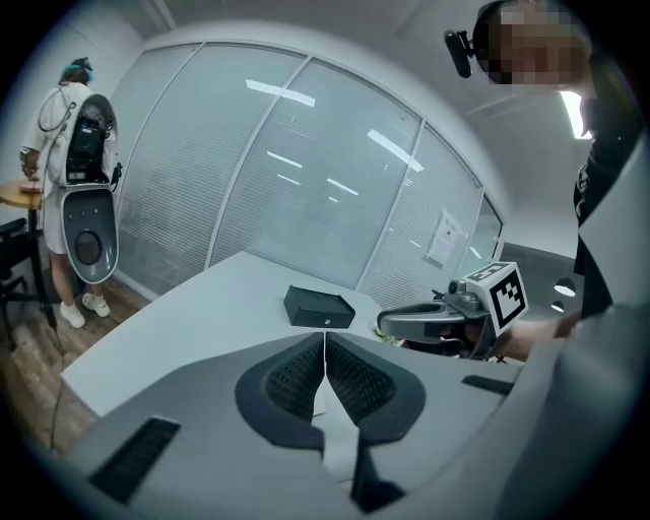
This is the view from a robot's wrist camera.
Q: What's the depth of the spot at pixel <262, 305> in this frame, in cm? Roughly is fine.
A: 52 cm
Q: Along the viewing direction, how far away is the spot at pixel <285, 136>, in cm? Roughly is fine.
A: 86 cm
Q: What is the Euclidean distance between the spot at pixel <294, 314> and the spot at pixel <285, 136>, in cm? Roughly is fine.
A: 110 cm
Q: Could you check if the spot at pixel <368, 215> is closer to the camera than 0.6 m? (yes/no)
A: no
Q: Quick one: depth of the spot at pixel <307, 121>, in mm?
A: 861 mm
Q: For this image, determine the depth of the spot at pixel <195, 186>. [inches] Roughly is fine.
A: 32 in
